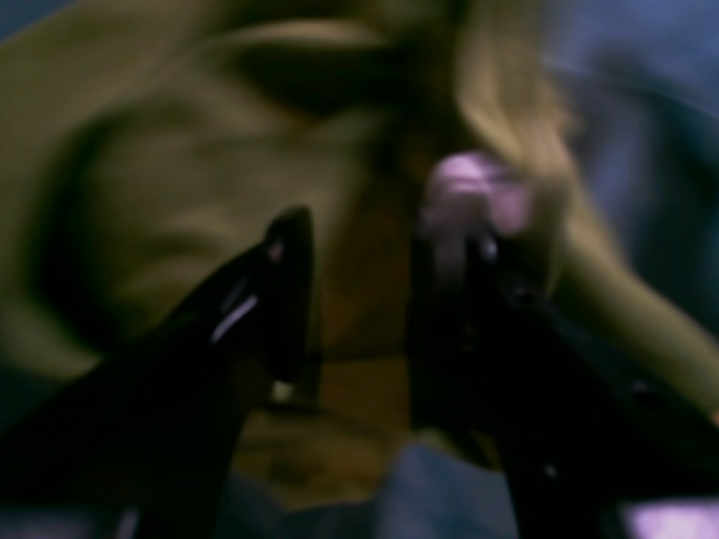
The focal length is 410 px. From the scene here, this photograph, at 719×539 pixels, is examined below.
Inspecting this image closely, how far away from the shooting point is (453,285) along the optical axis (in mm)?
92

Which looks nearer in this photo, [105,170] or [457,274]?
[457,274]

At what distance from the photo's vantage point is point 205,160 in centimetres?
16.9

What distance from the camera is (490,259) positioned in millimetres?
88

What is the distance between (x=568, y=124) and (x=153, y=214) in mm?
195

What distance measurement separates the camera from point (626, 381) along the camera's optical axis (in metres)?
0.059

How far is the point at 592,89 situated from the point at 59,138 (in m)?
0.241

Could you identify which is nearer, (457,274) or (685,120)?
(457,274)

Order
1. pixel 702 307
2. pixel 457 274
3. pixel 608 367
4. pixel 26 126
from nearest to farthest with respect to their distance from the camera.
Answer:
pixel 608 367 < pixel 457 274 < pixel 26 126 < pixel 702 307

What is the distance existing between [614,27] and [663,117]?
0.053 meters

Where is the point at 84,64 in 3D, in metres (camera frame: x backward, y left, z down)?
(-0.167, 0.110, -0.082)

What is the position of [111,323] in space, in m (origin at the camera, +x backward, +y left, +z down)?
(-0.163, 0.097, 0.021)

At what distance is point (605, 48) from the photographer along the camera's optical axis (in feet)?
0.662

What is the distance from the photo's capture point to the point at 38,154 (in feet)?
0.534

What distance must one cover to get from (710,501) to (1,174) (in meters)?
0.220

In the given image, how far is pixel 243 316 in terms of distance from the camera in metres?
0.082

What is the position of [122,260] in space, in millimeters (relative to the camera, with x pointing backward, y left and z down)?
(-164, 93, -3)

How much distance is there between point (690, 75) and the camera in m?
0.204

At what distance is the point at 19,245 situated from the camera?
6.31 inches

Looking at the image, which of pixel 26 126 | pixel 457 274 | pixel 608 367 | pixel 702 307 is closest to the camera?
pixel 608 367

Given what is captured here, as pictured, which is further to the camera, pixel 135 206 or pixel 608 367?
pixel 135 206

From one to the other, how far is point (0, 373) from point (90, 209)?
0.239ft

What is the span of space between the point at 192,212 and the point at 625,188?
205 millimetres
